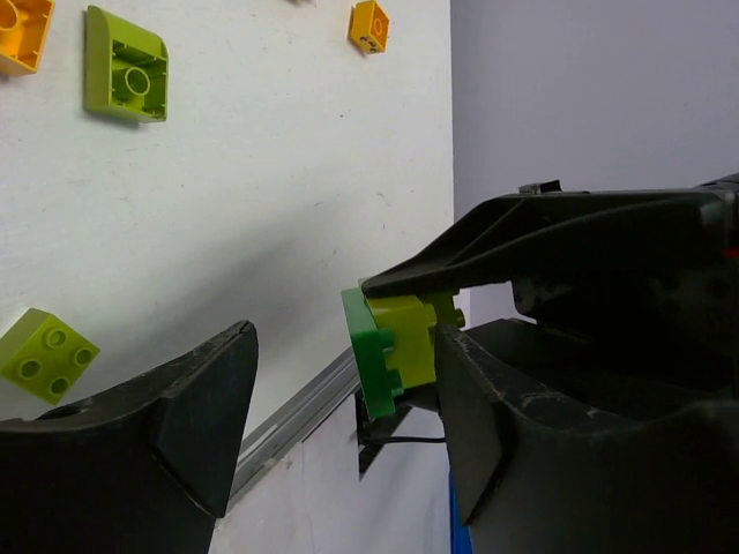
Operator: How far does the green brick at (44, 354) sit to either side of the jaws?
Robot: 13.7 centimetres to the left, roughly.
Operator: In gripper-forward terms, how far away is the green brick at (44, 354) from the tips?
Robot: 1.9 centimetres from the fingertips.
